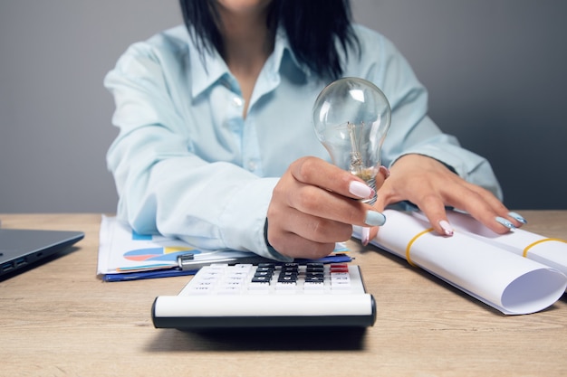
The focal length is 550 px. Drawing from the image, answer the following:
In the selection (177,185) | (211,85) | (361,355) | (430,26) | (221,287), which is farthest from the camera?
(430,26)

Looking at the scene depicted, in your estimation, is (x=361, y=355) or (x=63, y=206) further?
(x=63, y=206)

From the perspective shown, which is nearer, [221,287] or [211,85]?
[221,287]

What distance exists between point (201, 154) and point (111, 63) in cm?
68

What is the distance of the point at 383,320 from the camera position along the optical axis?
1.40ft

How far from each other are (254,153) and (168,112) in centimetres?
17

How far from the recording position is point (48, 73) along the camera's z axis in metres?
1.57

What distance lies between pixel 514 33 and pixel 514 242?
1.03 meters

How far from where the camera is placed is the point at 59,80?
5.16ft

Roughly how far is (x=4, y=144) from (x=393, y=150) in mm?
1183

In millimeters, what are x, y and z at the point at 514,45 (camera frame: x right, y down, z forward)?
(594, -369, 1429)

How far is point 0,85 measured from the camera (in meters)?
1.59

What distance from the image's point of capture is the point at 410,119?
1038 millimetres

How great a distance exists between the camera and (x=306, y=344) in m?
0.38

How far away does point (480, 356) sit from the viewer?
362 mm

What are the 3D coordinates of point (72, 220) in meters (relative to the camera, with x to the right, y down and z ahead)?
(-0.36, 0.05, 0.96)

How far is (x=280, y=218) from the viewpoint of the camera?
1.70ft

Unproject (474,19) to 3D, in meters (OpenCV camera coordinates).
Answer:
(0.49, -0.44, 1.43)

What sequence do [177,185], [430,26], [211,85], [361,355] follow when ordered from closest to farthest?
1. [361,355]
2. [177,185]
3. [211,85]
4. [430,26]

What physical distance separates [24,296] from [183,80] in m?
0.61

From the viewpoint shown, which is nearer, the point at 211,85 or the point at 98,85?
the point at 211,85

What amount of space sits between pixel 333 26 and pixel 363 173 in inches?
25.5

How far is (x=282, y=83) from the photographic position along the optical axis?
41.1 inches
